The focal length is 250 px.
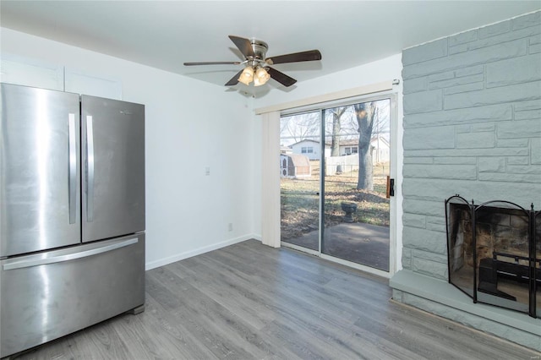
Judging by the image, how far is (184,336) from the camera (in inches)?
79.7

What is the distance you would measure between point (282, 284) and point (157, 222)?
70.9 inches

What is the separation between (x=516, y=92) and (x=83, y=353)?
156 inches

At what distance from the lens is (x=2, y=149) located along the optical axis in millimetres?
1667

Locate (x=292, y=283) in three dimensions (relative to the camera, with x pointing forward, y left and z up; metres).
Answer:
(2.89, -0.26, -1.18)

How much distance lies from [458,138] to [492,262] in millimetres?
1152

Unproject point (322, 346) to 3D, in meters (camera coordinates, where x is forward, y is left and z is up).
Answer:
(1.91, -0.39, -1.25)

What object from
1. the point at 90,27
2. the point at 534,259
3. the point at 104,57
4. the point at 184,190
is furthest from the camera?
the point at 184,190

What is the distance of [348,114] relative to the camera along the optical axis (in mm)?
3363

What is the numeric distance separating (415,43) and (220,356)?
331cm

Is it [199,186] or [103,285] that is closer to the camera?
[103,285]

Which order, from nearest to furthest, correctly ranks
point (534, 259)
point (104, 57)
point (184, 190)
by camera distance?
1. point (534, 259)
2. point (104, 57)
3. point (184, 190)

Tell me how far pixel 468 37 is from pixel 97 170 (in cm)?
344

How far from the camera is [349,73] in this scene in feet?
10.6

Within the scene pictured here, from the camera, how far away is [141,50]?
2.72 m

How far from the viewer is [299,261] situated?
353 centimetres

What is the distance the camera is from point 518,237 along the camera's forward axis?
84.5 inches

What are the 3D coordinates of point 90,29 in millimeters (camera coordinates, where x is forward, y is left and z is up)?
(2307, 1645, 1375)

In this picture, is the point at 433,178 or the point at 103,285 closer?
the point at 103,285

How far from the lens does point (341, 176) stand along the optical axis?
11.5 feet

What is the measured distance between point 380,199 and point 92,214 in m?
3.00

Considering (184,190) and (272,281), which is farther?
(184,190)

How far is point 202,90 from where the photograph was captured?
148 inches
